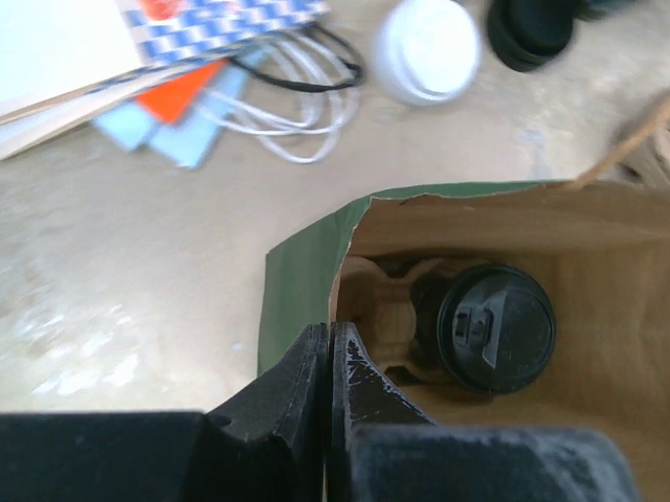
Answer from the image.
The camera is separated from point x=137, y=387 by 14.1 in.
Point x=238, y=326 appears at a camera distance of 14.9 in.
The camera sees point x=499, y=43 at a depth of 17.0 in.
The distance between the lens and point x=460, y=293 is 11.6 in.
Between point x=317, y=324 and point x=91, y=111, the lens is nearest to point x=317, y=324.
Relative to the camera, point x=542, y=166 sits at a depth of 18.0 in.
